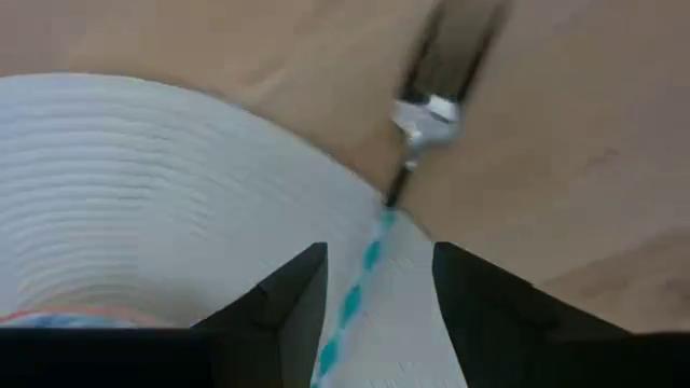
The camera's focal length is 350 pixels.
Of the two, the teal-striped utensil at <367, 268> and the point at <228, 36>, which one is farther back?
the teal-striped utensil at <367, 268>

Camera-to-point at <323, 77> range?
around 12.3 centimetres

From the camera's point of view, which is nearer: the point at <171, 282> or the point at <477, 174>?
the point at <477, 174>

